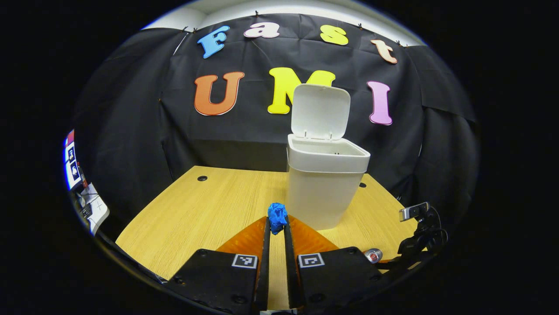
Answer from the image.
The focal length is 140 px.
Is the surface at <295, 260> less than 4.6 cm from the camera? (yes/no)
No.
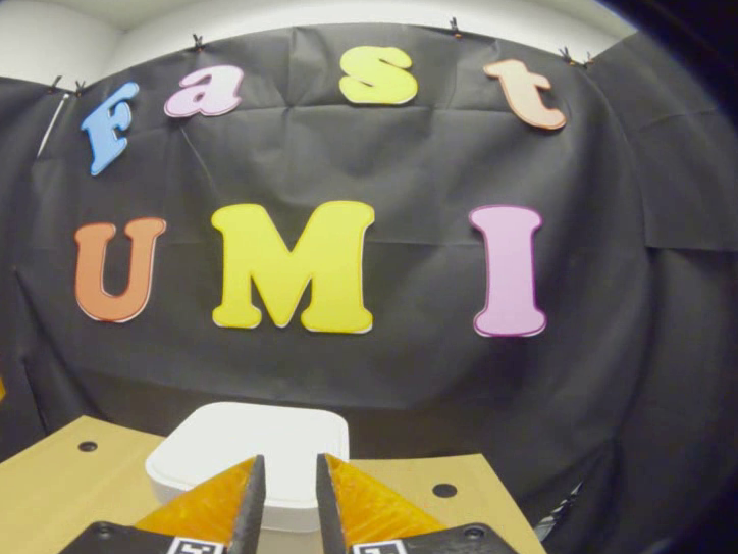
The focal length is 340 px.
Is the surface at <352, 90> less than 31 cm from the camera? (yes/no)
No.
